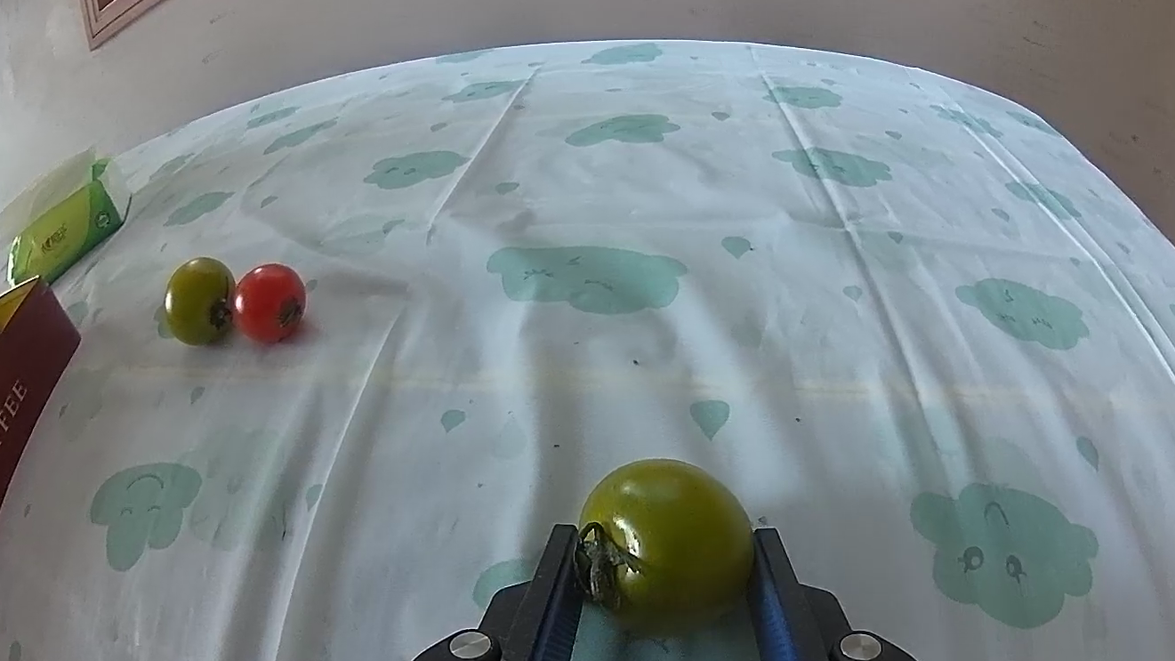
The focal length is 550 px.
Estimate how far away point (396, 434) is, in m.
0.150
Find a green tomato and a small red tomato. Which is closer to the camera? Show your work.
Green tomato: at (667, 553), depth ~ 9.5 cm
Small red tomato: at (267, 293), depth ~ 16.1 cm
Depths: 9.5 < 16.1
Answer: green tomato
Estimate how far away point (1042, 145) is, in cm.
35.0
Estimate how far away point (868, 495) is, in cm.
14.0
